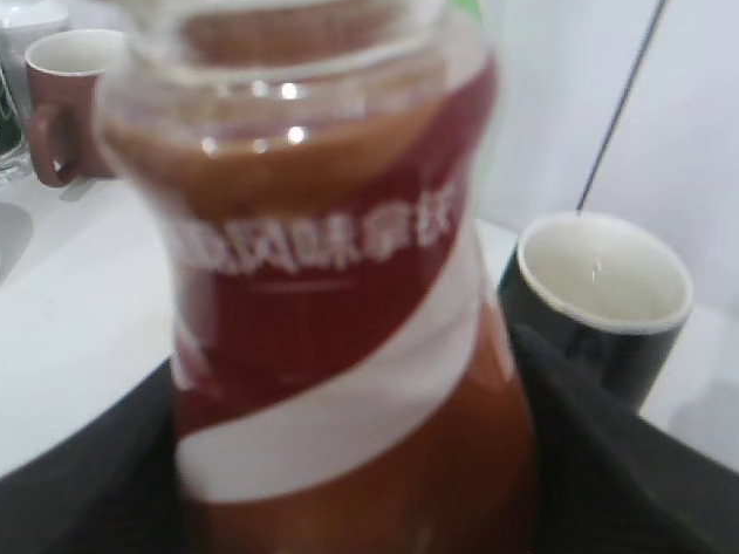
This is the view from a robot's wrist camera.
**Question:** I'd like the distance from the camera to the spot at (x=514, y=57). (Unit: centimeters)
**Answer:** 33.7

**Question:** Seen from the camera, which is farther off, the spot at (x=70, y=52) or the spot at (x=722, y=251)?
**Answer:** spot at (x=70, y=52)

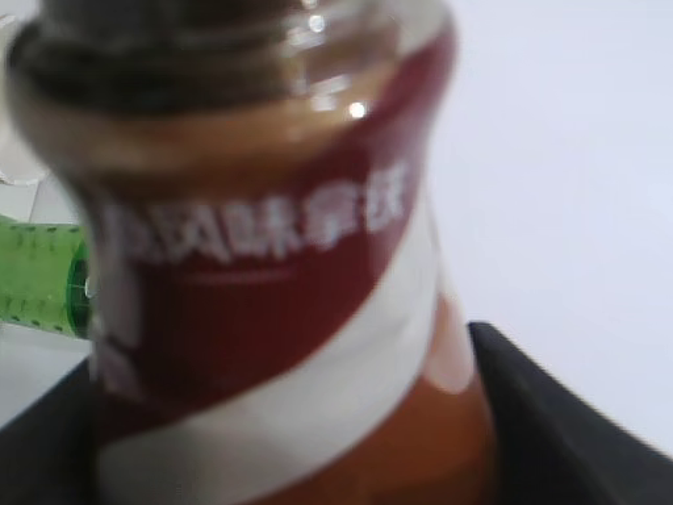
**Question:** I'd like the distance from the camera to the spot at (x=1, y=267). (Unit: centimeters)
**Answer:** 32.7

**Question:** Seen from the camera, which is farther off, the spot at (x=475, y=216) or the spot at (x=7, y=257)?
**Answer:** spot at (x=475, y=216)

